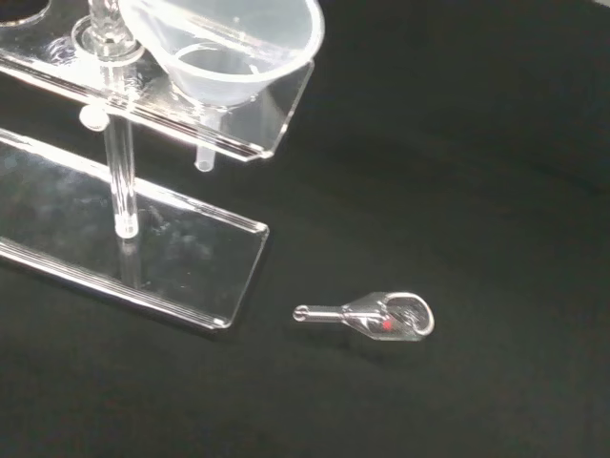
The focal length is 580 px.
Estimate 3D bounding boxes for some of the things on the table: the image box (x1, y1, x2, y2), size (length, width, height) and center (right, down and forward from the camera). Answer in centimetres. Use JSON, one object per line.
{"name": "small glass funnel", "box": [294, 292, 435, 342], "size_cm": [10.6, 3.2, 2.1], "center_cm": [4.5, 6.6, 44.1]}

